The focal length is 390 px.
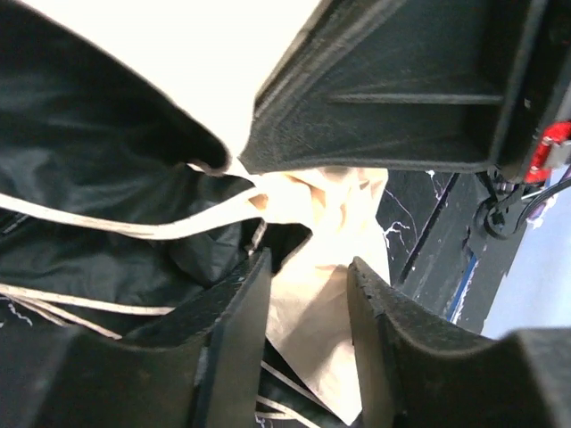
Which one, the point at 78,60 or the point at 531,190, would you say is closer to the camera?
the point at 78,60

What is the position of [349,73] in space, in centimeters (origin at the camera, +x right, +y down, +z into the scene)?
(1.8, -3.9, 10.7)

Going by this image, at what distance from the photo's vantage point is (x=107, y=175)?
0.111 metres

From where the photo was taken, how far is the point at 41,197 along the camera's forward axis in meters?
0.102

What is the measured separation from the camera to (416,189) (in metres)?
0.225

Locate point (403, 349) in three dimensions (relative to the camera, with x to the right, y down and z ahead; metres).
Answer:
(0.020, 0.023, 0.064)

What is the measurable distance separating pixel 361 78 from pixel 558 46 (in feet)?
0.156

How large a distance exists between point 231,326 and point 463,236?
0.233 meters

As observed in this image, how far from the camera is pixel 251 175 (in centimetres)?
12.8

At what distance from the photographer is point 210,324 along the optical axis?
8.2 cm

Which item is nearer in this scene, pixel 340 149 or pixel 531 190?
pixel 340 149

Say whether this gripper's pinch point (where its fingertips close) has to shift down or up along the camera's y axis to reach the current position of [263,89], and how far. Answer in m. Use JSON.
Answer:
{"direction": "up", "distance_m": 0.056}

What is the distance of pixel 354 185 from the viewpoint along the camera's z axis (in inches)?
5.80

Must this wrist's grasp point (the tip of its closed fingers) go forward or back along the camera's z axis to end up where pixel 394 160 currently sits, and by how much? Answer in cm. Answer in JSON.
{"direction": "back", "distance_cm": 2.8}

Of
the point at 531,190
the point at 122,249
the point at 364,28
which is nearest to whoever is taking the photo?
the point at 364,28

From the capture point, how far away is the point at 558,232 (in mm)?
437

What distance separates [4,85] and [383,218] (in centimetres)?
16.5

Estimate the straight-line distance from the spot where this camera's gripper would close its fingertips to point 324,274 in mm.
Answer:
11

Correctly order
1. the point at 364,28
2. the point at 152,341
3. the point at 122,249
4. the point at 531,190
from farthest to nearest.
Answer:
the point at 531,190, the point at 122,249, the point at 364,28, the point at 152,341

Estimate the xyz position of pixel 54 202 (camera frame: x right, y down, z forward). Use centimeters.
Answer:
(-6.0, -0.3, 10.4)

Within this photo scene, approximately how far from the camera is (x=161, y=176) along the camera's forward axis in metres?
0.118

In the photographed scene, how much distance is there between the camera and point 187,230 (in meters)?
0.112

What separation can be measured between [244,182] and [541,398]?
0.338ft

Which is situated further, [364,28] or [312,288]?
[312,288]

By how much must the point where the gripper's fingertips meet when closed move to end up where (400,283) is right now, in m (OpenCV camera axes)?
(0.059, 0.021, 0.072)

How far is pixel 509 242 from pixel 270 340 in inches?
11.11

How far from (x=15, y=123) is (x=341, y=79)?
0.085m
